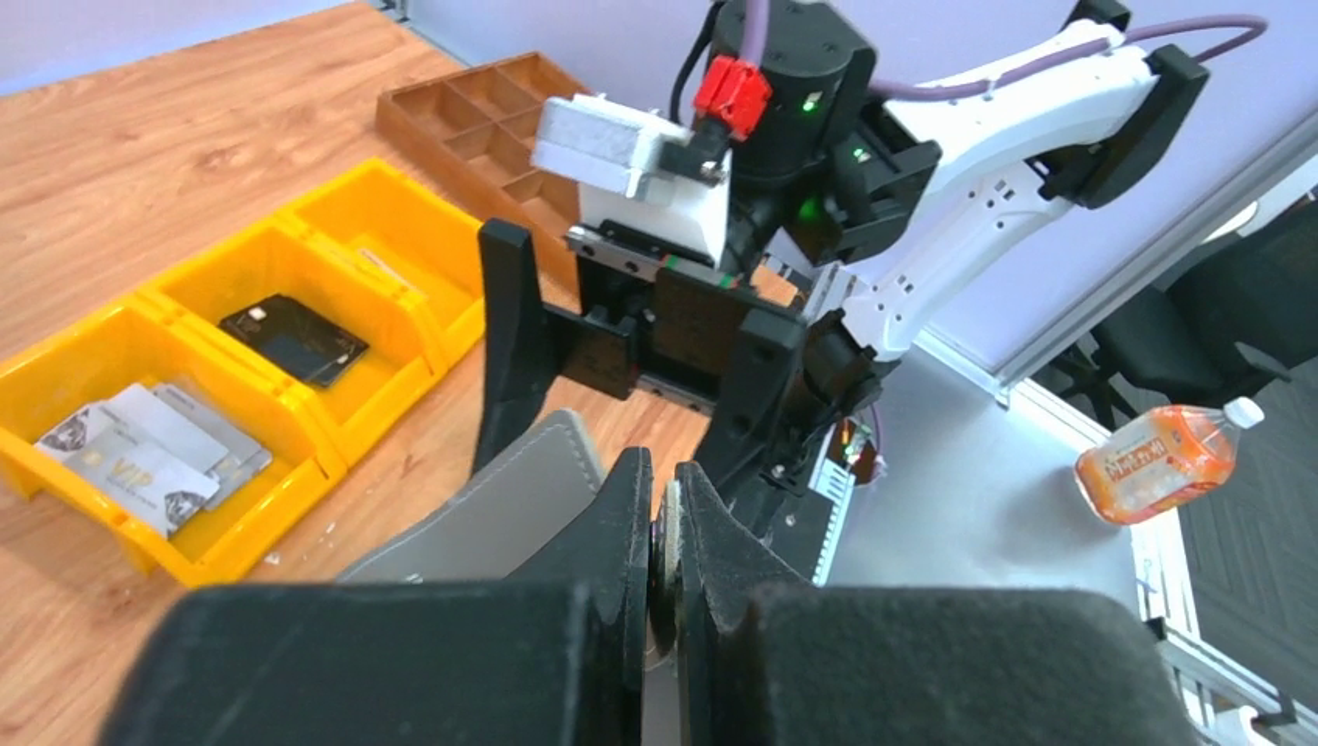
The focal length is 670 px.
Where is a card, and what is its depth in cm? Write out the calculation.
Location: (303, 342)
Edges: (246, 309), (346, 369)
Apparent size = √((346 - 246)² + (369 - 309)²) = 117 px
Actual size ≈ 9.5 cm
Depth = focal length × actual size / apparent size = 670 × 9.5 / 117 = 54.4 cm
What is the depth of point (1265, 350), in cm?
203.0
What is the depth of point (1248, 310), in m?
2.12
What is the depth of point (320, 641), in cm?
3.3
